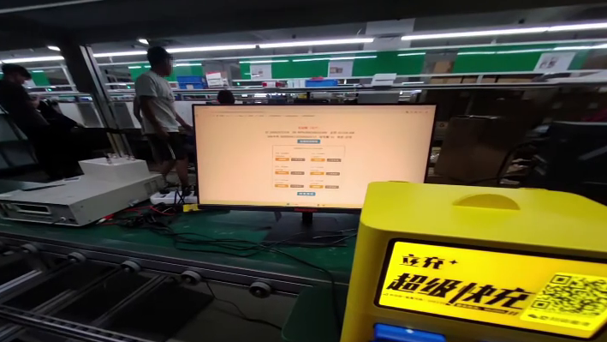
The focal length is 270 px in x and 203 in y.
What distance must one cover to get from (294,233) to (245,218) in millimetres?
190

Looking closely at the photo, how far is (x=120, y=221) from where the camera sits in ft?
2.403

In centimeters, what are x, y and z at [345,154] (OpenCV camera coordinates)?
(9.4, -4.5, 65.3)

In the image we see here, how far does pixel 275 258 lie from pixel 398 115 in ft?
1.609

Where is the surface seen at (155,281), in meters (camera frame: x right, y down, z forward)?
(-0.697, 0.679, 1.143)

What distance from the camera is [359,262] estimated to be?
247 mm

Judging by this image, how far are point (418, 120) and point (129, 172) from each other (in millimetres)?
882

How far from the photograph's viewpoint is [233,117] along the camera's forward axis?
0.670m

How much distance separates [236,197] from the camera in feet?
2.183

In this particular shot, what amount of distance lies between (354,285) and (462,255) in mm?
110

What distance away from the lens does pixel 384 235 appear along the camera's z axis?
0.722 feet

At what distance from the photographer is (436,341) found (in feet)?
0.768

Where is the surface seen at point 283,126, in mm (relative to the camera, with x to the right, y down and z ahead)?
(-45, -127, 663)

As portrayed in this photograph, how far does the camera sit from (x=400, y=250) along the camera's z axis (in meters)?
0.221

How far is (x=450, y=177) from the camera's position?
7.010 ft

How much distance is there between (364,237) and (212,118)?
1.830 ft

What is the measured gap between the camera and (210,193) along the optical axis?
2.207 feet
